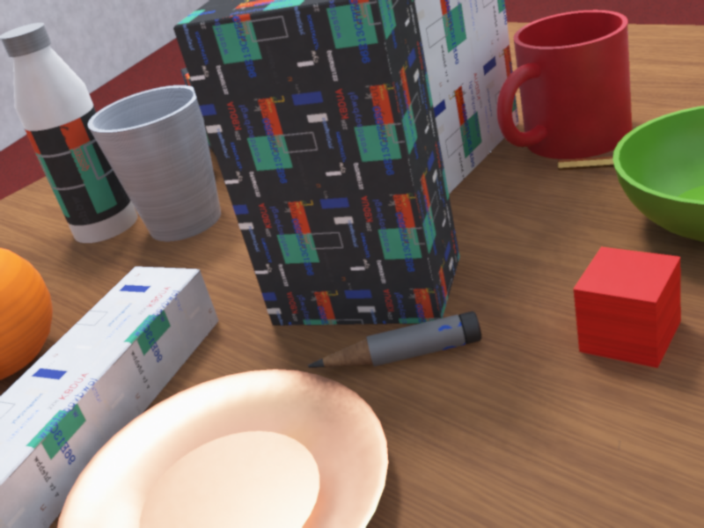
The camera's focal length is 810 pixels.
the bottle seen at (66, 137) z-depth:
560 millimetres
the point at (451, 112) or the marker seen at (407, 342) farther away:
The point at (451, 112)
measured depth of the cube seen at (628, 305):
351 millimetres
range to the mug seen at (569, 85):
520 millimetres
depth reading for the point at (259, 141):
390 millimetres
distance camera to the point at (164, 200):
552 millimetres
